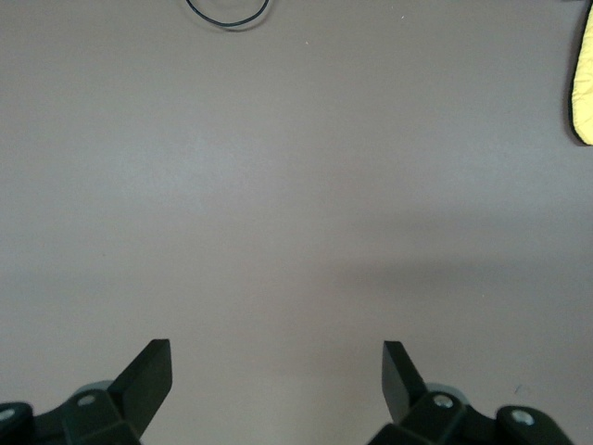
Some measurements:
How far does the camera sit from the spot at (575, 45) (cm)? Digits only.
56.2
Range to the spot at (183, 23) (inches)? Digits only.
22.6
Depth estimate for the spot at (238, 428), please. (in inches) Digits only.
25.0
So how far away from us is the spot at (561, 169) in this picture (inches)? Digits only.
22.8
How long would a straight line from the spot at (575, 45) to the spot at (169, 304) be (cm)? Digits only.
78.4
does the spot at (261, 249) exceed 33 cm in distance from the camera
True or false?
true
